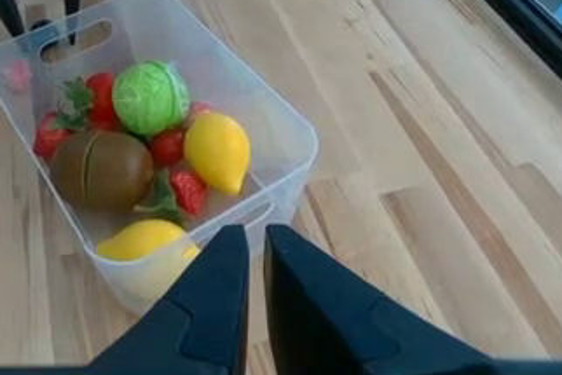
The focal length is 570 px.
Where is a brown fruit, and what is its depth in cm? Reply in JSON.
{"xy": [100, 161], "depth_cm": 35.4}
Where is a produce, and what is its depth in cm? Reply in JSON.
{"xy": [150, 89], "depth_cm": 37.0}
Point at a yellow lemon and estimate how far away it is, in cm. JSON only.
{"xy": [150, 234], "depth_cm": 29.8}
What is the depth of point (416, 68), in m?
0.462
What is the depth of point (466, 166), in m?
0.399
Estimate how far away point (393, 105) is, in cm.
43.8
